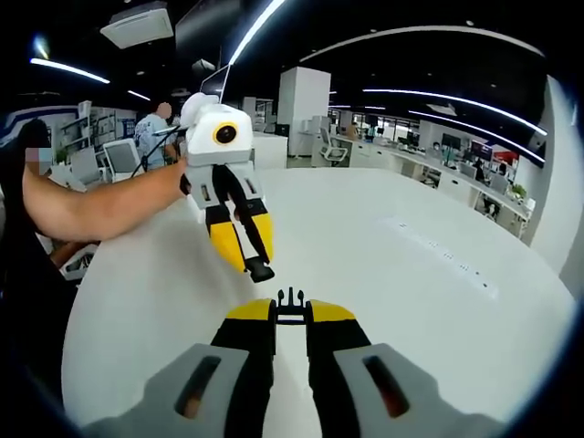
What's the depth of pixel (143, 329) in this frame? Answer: 0.129 m.
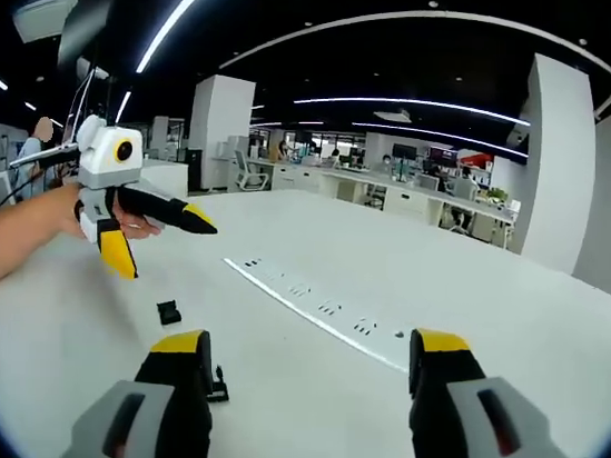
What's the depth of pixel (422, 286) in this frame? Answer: 0.285 m.
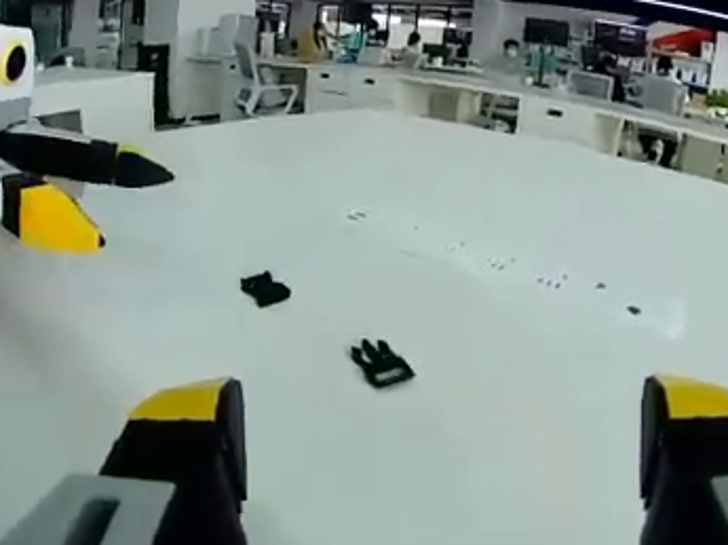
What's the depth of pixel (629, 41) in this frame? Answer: 3.485 m.
